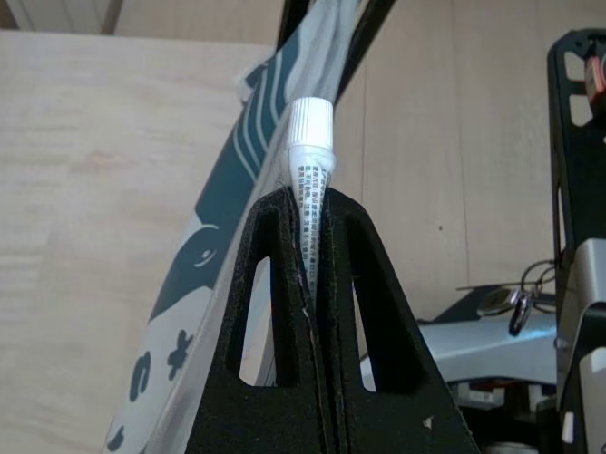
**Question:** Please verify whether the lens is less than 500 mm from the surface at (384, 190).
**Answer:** No.

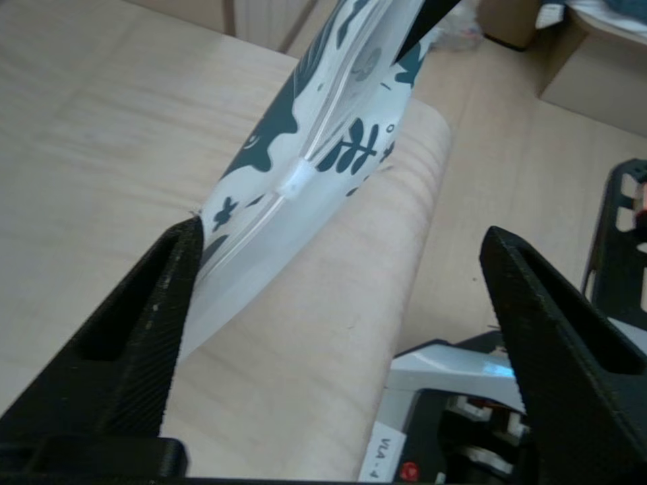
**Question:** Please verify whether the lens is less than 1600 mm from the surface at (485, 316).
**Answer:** Yes.

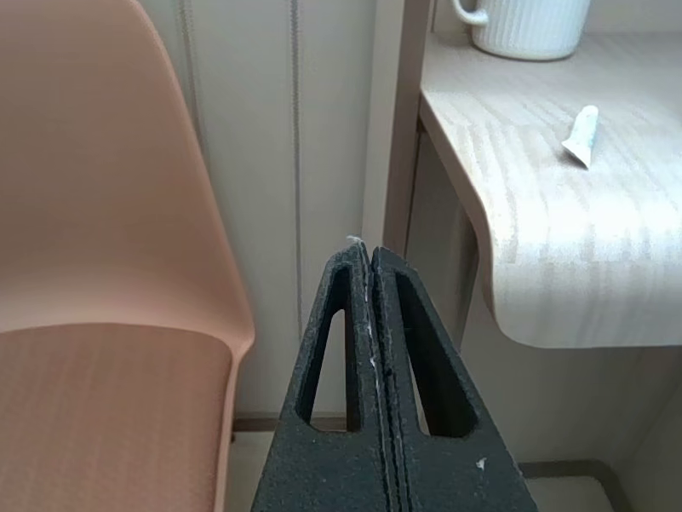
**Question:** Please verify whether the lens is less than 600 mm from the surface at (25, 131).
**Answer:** Yes.

